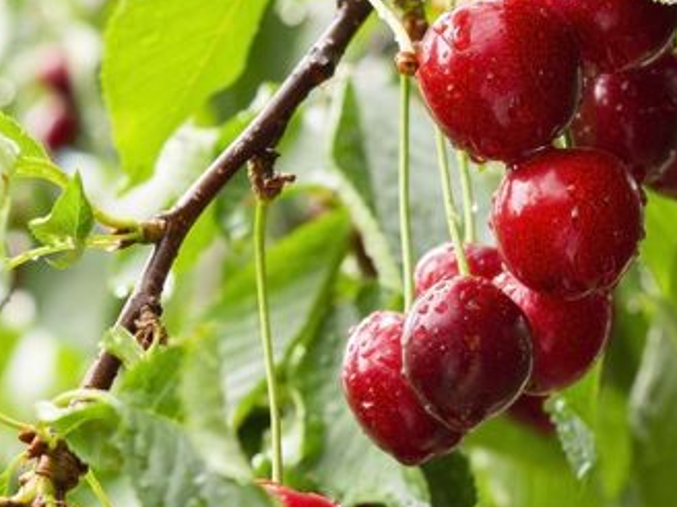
Question: Which is nearer to the camera, would you say: the cluster of cherries near (x=537, y=200) or the green leaf near (x=190, y=25)? Answer in JSON.
Answer: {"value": "cluster of cherries"}

Question: Looking at this photo, what's the depth of the cherry stem near (x=267, y=336)? Answer in m. Answer in JSON.
Answer: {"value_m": 0.343}

Question: How long is the cherry stem near (x=267, y=336), measured along its longest visible side? Answer in m. Answer in JSON.
Answer: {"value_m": 0.040}

